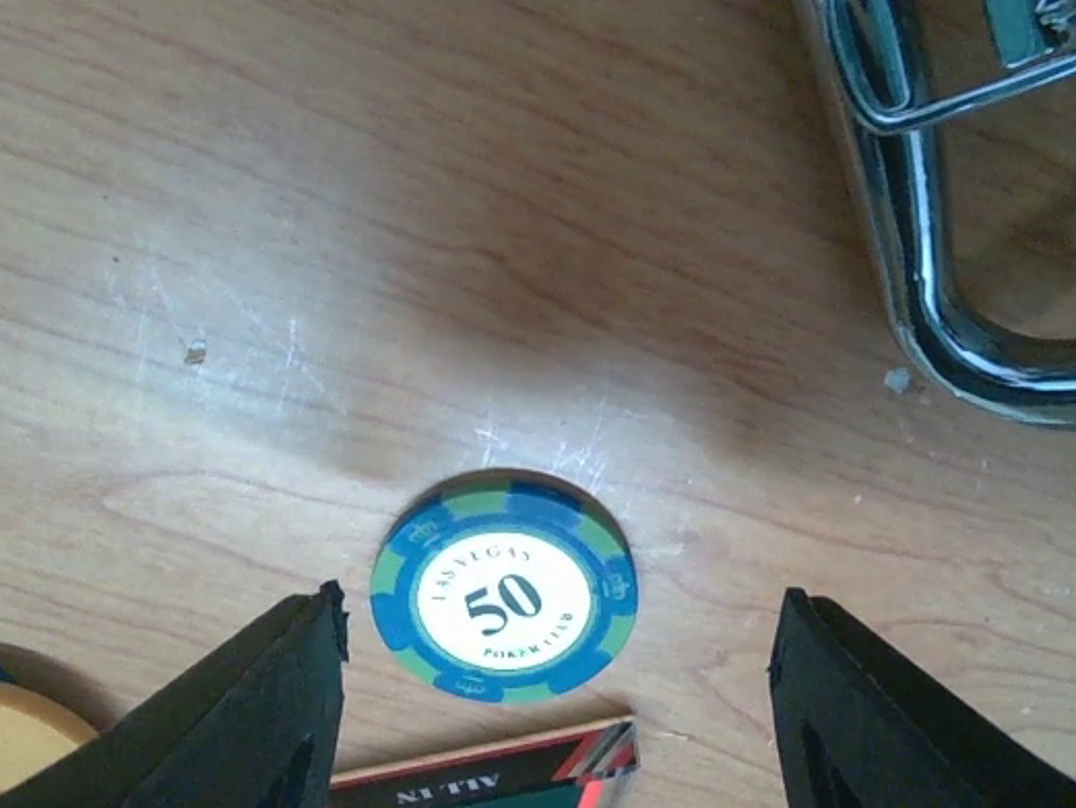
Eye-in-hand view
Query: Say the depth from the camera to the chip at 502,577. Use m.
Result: 0.12
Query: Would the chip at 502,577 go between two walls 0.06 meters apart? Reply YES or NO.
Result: YES
